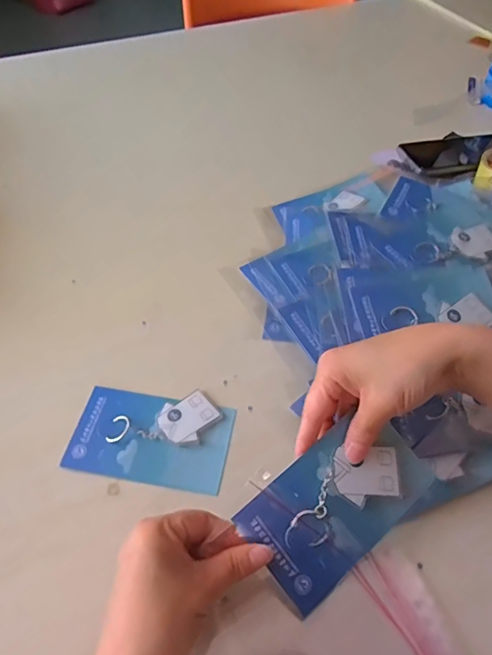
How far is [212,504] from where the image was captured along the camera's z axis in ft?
1.224

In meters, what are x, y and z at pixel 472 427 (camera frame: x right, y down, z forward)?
(0.187, 0.082, 0.386)

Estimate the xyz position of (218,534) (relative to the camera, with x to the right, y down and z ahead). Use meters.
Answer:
(-0.019, 0.139, 0.315)

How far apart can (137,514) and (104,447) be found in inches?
2.57

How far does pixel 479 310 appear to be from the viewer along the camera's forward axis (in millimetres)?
421

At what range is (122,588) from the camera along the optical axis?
0.267 metres

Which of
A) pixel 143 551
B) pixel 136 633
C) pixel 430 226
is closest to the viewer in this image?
pixel 136 633

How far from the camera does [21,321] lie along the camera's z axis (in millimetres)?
503

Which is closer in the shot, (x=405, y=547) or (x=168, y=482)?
(x=405, y=547)

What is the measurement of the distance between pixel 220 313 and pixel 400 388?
0.231 m

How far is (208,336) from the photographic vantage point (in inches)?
18.73

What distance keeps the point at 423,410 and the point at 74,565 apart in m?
0.297

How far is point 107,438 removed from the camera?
16.04 inches

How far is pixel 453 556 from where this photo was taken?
0.344m

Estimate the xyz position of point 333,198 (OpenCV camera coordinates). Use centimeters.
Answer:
(11.2, -16.5, 60.0)

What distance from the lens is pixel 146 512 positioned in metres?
0.373

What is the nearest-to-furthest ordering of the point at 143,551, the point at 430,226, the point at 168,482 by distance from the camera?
the point at 143,551 → the point at 168,482 → the point at 430,226

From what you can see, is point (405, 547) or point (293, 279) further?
point (293, 279)

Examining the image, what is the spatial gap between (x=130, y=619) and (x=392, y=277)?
1.138 feet

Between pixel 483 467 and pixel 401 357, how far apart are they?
5.80 inches

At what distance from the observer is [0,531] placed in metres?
0.367

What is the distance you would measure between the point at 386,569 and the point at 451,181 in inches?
18.44

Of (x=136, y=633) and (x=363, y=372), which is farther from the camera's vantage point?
(x=363, y=372)
